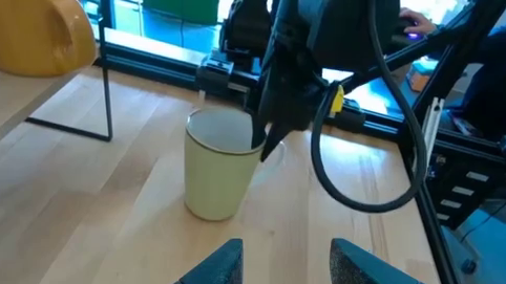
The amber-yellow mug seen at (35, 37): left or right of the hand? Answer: Left.
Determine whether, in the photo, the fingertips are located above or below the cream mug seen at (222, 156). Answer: The fingertips appear below the cream mug seen at (222, 156) in the photo.
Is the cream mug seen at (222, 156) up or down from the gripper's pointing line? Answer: To aim directly at the cream mug seen at (222, 156), the end effector must shift, in its own frame, down.
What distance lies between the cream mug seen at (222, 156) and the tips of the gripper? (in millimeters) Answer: About 268 mm straight-line.
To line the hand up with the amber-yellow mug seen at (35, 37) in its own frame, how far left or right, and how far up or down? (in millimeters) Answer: Move the gripper 218 mm to the left and 85 mm up.
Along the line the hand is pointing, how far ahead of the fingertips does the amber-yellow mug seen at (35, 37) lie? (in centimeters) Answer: About 25.1 cm, forward only.
